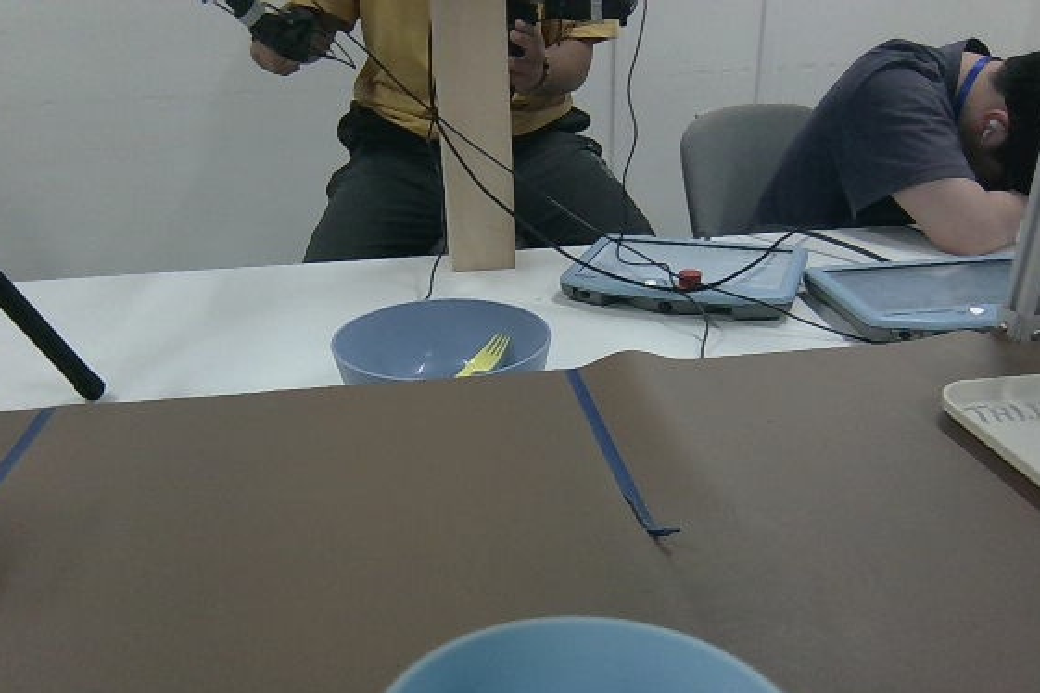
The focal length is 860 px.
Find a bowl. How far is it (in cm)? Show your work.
Pixel: (410, 341)
Endpoints: (332, 347), (548, 330)
Size in pixels = √((548 − 332)² + (347 − 330)²) = 217 px
True size ≈ 19.6 cm
Distance = focal length × true size / size in pixels = 860 × 19.6 / 217 = 77.7 cm
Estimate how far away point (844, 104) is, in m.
1.356
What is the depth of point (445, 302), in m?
0.855
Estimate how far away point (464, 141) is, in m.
1.166
